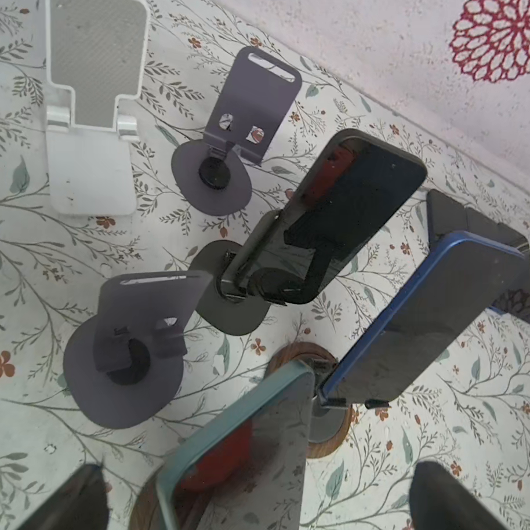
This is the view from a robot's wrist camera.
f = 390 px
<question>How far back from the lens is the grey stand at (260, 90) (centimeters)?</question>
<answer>~32 centimeters</answer>
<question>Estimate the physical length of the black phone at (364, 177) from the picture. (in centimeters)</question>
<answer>~14 centimeters</answer>
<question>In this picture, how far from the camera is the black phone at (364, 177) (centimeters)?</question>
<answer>~23 centimeters</answer>
